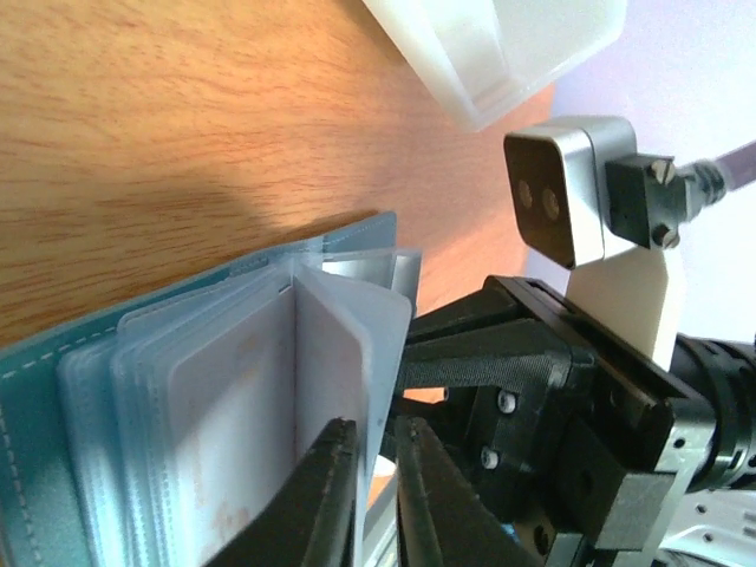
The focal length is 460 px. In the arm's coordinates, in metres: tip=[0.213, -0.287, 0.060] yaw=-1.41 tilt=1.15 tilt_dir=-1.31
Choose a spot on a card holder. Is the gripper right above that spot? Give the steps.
Card holder: at (43, 520)
Going straight down, the gripper lands at: (368, 441)
Gap right in the picture ≈ -0.039 m
Gap up in the picture ≈ -0.005 m
Picture right, in the arm's axes = (cos(yaw), sin(yaw)) = (cos(-1.41), sin(-1.41)) = (0.160, -0.987)
Picture up, in the arm's axes = (-sin(yaw), cos(yaw)) = (0.987, 0.160)
Move = gap right × picture right + gap up × picture up = -0.039 × (0.160, -0.987) + (-0.005) × (0.987, 0.160) = (-0.011, 0.038) m
Goal = tip + move = (0.213, -0.287) + (-0.011, 0.038) = (0.202, -0.249) m
Length of the move = √((-0.011)² + 0.038²) = 0.040 m
Lined up (within 0.02 m)? 0.040 ≥ 0.02, so no
